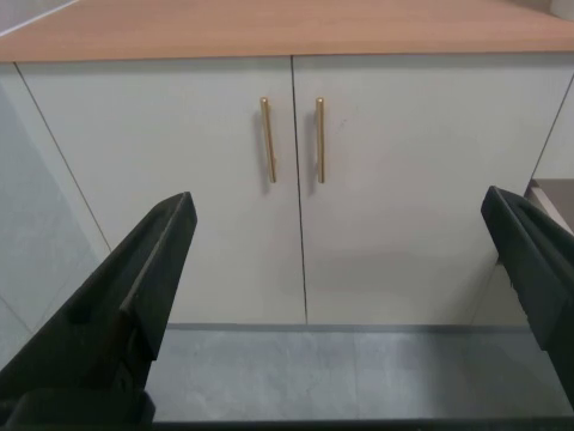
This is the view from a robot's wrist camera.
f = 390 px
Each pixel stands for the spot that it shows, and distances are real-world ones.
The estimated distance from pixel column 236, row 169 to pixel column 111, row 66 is 0.235 metres.
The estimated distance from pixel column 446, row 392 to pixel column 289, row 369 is 0.398 metres.
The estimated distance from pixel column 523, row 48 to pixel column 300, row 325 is 0.828 metres.
